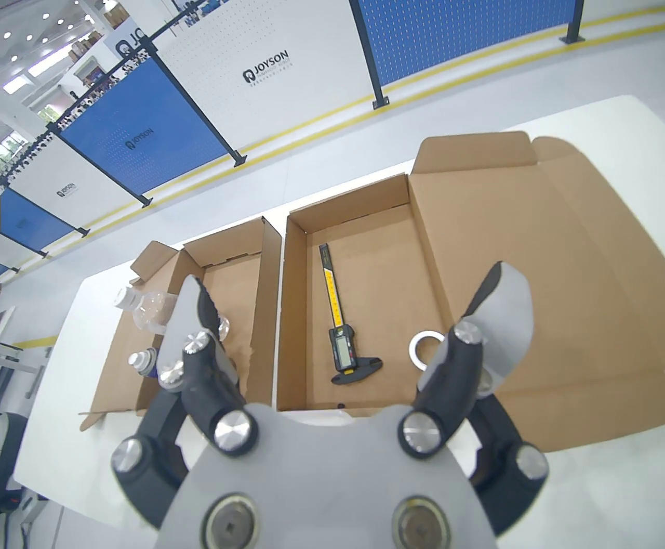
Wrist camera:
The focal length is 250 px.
Pick the nearer of point x=90, y=369 and point x=351, y=35.
point x=90, y=369
Pick the nearer of point x=455, y=48 and point x=432, y=229.
point x=432, y=229
Pick the nearer of point x=546, y=427 and point x=480, y=237.
point x=546, y=427
